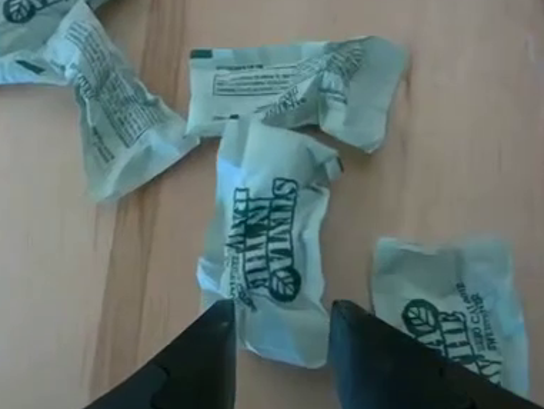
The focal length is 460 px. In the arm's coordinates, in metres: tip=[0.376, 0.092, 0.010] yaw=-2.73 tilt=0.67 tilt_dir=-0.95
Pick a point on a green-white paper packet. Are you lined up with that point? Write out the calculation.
Green-white paper packet: at (259, 266)
Spot straight below the gripper: (285, 321)
Error right in the image ≈ -0.005 m
Error up in the image ≈ 0.012 m
Image right, in the arm's axes = (cos(yaw), sin(yaw)) = (cos(-2.73), sin(-2.73)) = (-0.916, -0.400)
Image up, in the arm's axes = (-sin(yaw), cos(yaw)) = (0.400, -0.916)
Move = error right × image right + error up × image up = -0.005 × (-0.916, -0.400) + 0.012 × (0.400, -0.916) = (0.009, -0.009) m
New position = tip + move = (0.376, 0.092) + (0.009, -0.009) = (0.385, 0.083) m
Distance to move = √(0.009² + (-0.009)²) = 0.013 m
Lined up (within 0.02 m)? 0.013 < 0.02, so yes
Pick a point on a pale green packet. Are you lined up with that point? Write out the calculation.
Pale green packet: at (443, 288)
Spot straight below the gripper: (285, 321)
Error right in the image ≈ 0.036 m
Error up in the image ≈ 0.006 m
Image right, in the arm's axes = (cos(yaw), sin(yaw)) = (cos(-2.73), sin(-2.73)) = (-0.916, -0.400)
Image up, in the arm's axes = (-sin(yaw), cos(yaw)) = (0.400, -0.916)
Move = error right × image right + error up × image up = 0.036 × (-0.916, -0.400) + 0.006 × (0.400, -0.916) = (-0.031, -0.020) m
New position = tip + move = (0.376, 0.092) + (-0.031, -0.020) = (0.345, 0.072) m
Distance to move = √((-0.031)² + (-0.020)²) = 0.037 m
Lined up (within 0.02 m)? 0.037 ≥ 0.02, so no
